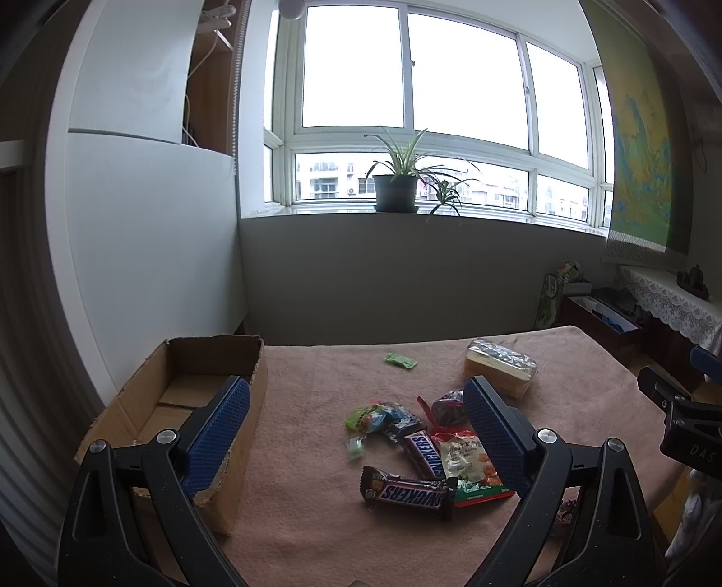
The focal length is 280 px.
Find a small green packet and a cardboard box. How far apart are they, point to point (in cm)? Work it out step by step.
Small green packet: at (397, 359), depth ≈ 42.2 cm
Cardboard box: at (184, 371), depth ≈ 36.7 cm
Gap in the image plane ≈ 33.5 cm
Depth gap = 42.2 - 36.7 = 5.5 cm
Distance = sqrt(gap in the image plane^2 + depth gap^2) = sqrt(33.5^2 + 5.5^2) = 33.9 cm
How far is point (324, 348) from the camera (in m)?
0.460
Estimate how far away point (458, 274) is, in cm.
89.8
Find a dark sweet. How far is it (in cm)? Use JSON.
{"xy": [379, 486], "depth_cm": 20.2}
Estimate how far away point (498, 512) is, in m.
0.174
